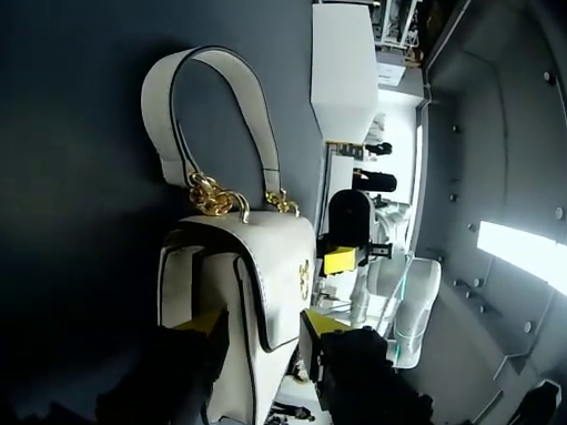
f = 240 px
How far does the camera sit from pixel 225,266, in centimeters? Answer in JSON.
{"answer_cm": 9.5}

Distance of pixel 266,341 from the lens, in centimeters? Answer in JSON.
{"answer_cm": 9.6}

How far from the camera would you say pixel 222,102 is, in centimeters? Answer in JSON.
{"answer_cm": 14.7}

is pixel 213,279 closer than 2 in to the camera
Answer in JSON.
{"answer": false}

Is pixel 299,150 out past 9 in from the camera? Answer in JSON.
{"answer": true}

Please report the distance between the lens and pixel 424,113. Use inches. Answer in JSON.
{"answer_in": 177.8}

